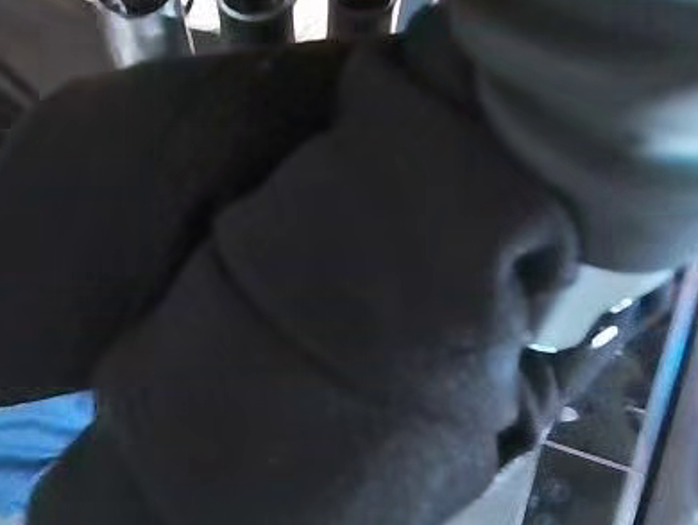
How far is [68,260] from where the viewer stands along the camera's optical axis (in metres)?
0.082

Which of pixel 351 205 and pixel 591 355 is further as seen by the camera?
pixel 591 355

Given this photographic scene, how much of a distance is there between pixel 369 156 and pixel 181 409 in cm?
3.9

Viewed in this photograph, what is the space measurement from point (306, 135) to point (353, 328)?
0.101ft

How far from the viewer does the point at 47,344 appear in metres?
0.084

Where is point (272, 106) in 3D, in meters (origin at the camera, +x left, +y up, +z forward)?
(0.011, 0.022, 0.081)

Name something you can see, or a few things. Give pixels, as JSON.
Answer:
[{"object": "bunched black cloth", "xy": [231, 353]}]

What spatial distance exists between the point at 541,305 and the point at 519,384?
0.74 inches

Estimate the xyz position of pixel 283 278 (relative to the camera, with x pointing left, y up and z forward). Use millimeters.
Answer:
(8, -2, 67)

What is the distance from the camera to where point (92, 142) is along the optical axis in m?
0.082

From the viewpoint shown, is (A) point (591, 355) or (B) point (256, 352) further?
(A) point (591, 355)

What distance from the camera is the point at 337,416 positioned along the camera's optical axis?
0.064 meters

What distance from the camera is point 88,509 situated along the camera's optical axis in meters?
0.068

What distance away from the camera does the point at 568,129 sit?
0.209 ft

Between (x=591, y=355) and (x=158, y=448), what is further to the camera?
(x=591, y=355)

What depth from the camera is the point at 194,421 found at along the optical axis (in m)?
0.066

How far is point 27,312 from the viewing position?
0.084 m
